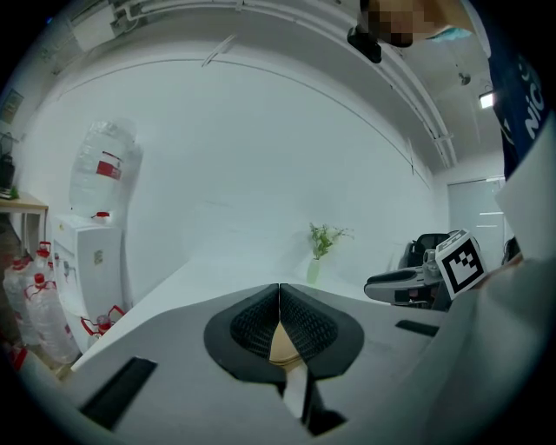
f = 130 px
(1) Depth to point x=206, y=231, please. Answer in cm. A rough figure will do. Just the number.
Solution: 59
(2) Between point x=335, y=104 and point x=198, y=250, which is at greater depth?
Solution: point x=335, y=104
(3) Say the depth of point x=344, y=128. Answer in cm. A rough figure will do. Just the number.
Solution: 87
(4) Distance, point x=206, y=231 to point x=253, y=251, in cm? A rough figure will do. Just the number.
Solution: 25
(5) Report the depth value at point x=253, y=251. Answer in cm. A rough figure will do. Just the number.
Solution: 66
